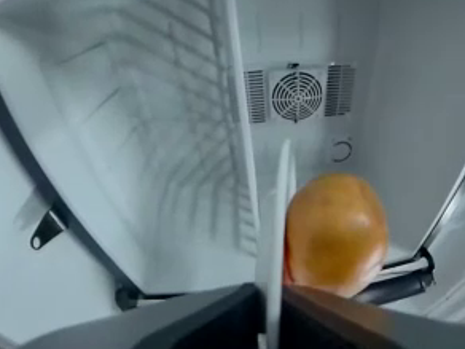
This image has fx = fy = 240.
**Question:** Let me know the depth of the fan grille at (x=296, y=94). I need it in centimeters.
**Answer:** 36.2 centimeters or so.

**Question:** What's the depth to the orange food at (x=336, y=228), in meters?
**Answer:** I'd say 0.147 meters.

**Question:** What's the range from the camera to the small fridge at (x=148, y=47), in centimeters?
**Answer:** That's 29.3 centimeters.

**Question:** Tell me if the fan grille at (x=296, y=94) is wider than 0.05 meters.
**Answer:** yes

